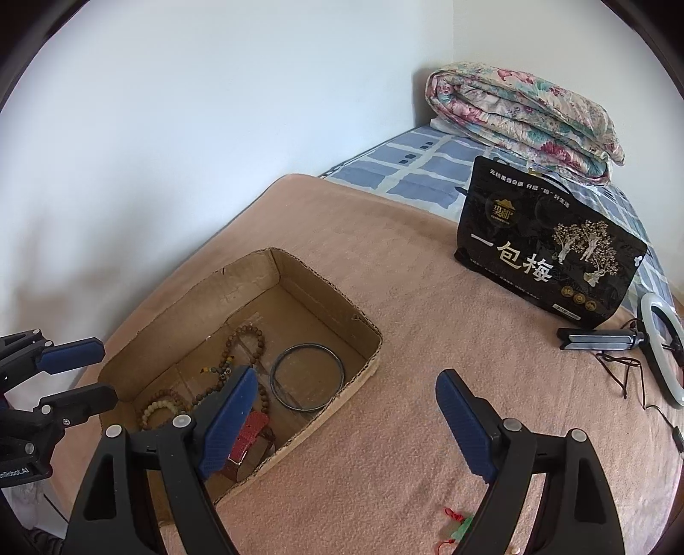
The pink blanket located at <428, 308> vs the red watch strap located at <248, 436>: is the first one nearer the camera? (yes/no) No.
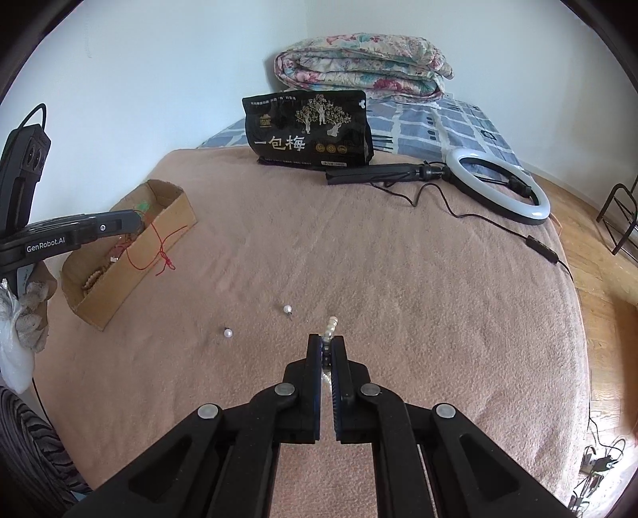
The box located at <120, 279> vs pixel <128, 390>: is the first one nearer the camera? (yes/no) No.
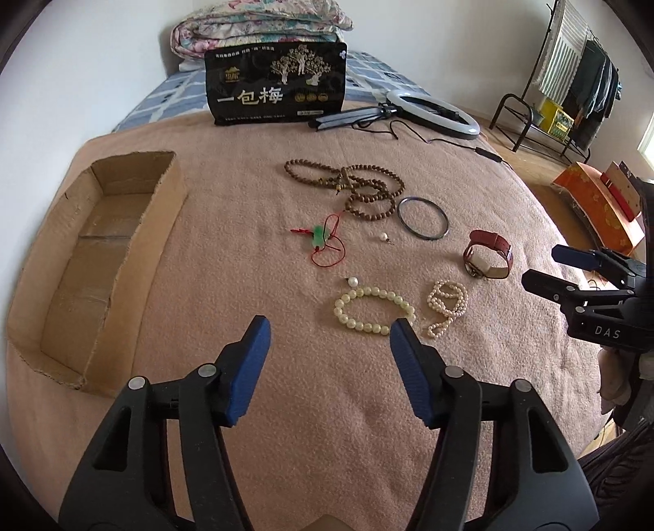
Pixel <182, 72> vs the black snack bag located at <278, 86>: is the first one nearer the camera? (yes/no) No.
